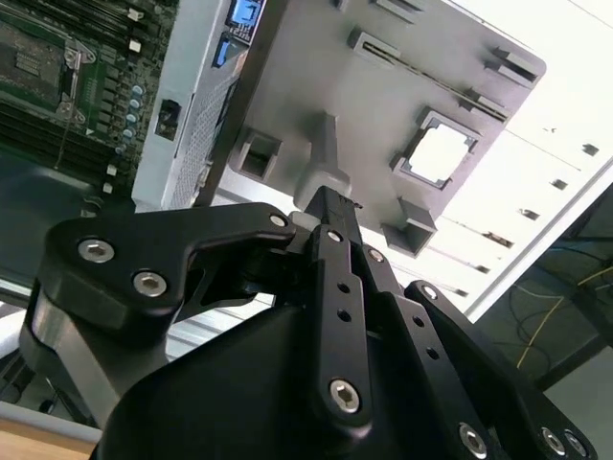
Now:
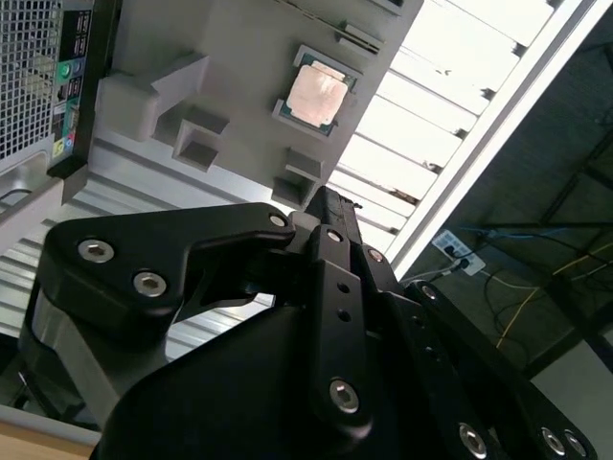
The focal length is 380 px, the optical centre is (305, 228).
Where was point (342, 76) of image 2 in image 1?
[464, 138]
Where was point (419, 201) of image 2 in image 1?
[511, 244]
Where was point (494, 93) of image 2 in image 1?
[597, 150]
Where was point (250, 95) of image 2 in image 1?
[371, 151]
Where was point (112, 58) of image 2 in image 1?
[245, 117]
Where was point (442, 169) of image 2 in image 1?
[537, 215]
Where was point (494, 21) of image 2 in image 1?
[608, 88]
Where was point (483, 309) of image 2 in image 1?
[507, 317]
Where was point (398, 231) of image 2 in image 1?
[488, 270]
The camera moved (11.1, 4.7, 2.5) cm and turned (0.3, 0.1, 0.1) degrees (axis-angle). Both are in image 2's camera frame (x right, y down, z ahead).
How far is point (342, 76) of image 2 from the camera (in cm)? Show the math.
Same point in image 1: (464, 138)
Lens distortion: small
With the camera's turn undone = (464, 138) rotated by (-0.3, -0.1, -0.1) degrees = (463, 140)
Parallax in x = 463 − 342 = 121 px
Pixels from centre = 463 − 305 = 158 px
Depth = (focal length × move right − pixels from centre × move ahead) / parallax = (380 × 11.1 − 158 × 2.5) / 121 = (4218 − 395) / 121 = 3823 / 121 = 31.6 cm
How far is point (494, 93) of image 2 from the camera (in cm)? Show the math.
Same point in image 1: (597, 150)
Lens distortion: small
With the camera's turn undone = (597, 150) rotated by (-0.3, -0.1, -0.1) degrees = (596, 152)
Parallax in x = 596 − 494 = 102 px
Pixels from centre = 596 − 305 = 291 px
Depth = (focal length × move right − pixels from centre × move ahead) / parallax = (380 × 11.1 − 291 × 2.5) / 102 = (4218 − 727.5) / 102 = 3490.5 / 102 = 34.2 cm
